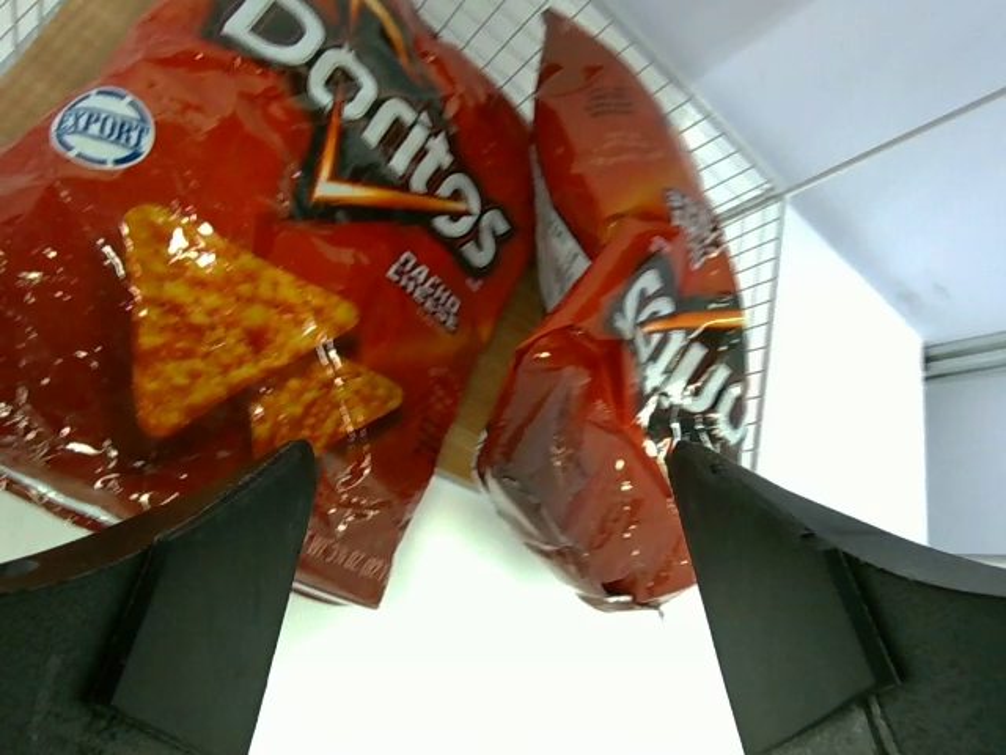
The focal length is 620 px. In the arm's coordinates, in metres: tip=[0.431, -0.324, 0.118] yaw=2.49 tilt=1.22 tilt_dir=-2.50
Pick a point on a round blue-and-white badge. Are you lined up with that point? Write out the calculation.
Round blue-and-white badge: pixel (106, 132)
Where the gripper would land if lowered straight down: (371, 485)
Gap right in the image ~ -0.091 m
Gap up in the image ~ 0.084 m
Image right, in the arm's axes = (cos(yaw), sin(yaw)) = (cos(2.49), sin(2.49)) = (-0.795, 0.606)
Image up, in the arm's axes = (-sin(yaw), cos(yaw)) = (-0.606, -0.795)
Move = gap right * image right + gap up * image up = -0.091 * (-0.795, 0.606) + 0.084 * (-0.606, -0.795) = (0.021, -0.122) m
Goal = tip + move = (0.431, -0.324) + (0.021, -0.122) = (0.452, -0.446) m
Length of the move = sqrt(0.021**2 + (-0.122)**2) = 0.124 m
Lined up (within 0.02 m)? 0.124 >= 0.02, so no
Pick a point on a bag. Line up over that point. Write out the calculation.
Bag: pixel (631, 370)
Where the gripper would land if lowered straight down: (371, 485)
Gap right in the image ~ 0.054 m
Gap up in the image ~ 0.033 m
Image right, in the arm's axes = (cos(yaw), sin(yaw)) = (cos(2.49), sin(2.49)) = (-0.795, 0.606)
Image up, in the arm's axes = (-sin(yaw), cos(yaw)) = (-0.606, -0.795)
Move = gap right * image right + gap up * image up = 0.054 * (-0.795, 0.606) + 0.033 * (-0.606, -0.795) = (-0.063, 0.006) m
Goal = tip + move = (0.431, -0.324) + (-0.063, 0.006) = (0.368, -0.318) m
Length of the move = sqrt((-0.063)**2 + 0.006**2) = 0.063 m
Already lined up (within 0.02 m)? 0.063 >= 0.02, so no
